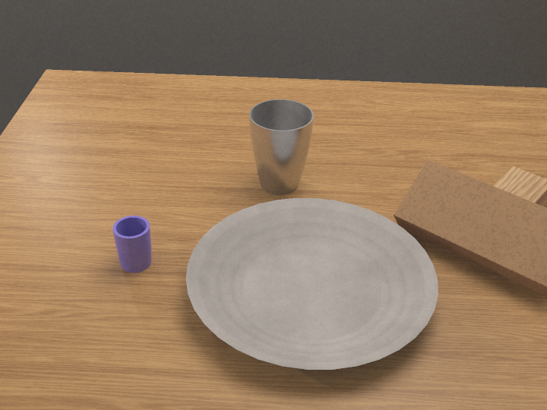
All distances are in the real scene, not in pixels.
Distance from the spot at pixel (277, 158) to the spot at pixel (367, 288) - 17.8 cm
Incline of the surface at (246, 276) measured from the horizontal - 1°
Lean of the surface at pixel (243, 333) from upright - 64°
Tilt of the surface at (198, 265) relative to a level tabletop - 26°
